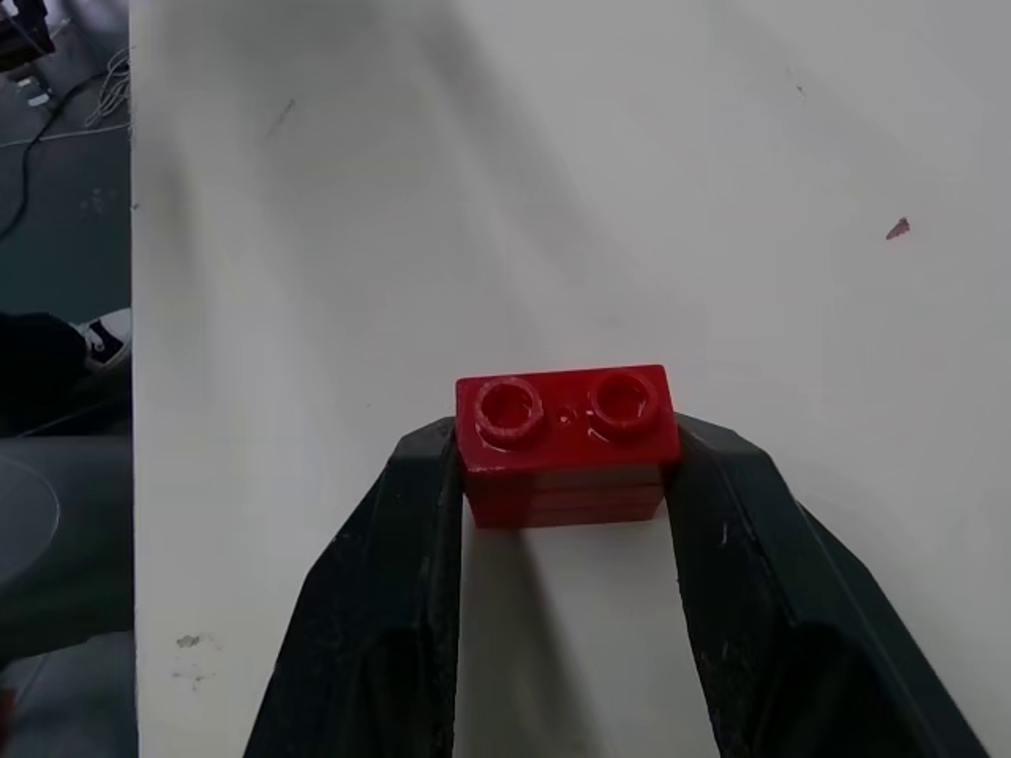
How wide is the small red brick, for grasping purposes? Round it. Tell me briefly. -> 0.03 m, roughly.
Let me know the depth of the small red brick. Round it. Tell me briefly. -> Looks like 0.09 m.
